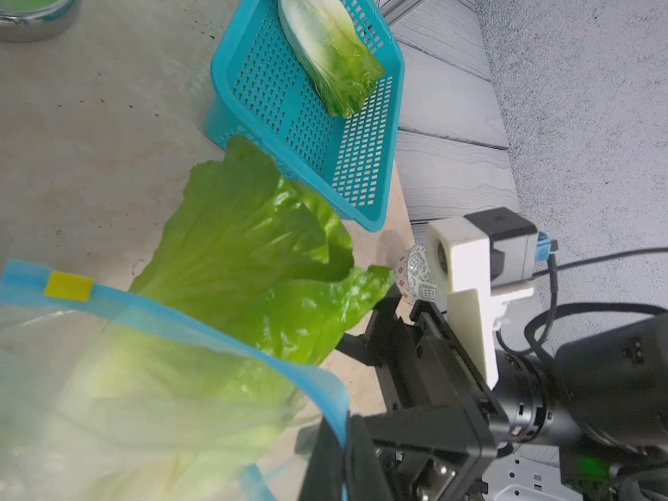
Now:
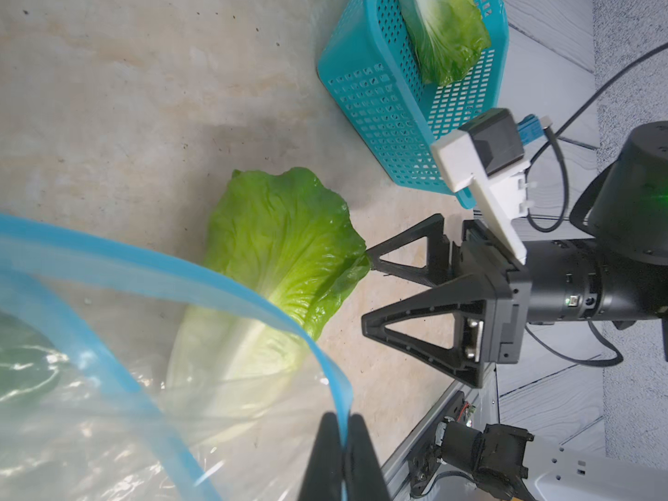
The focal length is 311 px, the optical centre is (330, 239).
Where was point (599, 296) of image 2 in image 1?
moved
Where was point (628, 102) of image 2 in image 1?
[524, 104]
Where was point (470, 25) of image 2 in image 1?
[355, 62]
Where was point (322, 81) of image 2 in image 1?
[211, 138]
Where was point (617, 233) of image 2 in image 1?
moved
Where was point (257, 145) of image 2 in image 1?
[144, 212]
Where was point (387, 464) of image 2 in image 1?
hidden
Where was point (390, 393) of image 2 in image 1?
hidden
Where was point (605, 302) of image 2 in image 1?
moved
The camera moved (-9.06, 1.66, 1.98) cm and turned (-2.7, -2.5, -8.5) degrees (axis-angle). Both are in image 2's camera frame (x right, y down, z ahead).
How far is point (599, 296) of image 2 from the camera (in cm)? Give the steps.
Match in image 1: it moved, so can't triangulate
Depth by eye ≈ 19.1 cm
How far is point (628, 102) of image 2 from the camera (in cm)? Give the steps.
Match in image 1: (524, 104)
Lens distortion: small, but non-square pixels can throw off triangulation
Depth by eye ≈ 53.5 cm
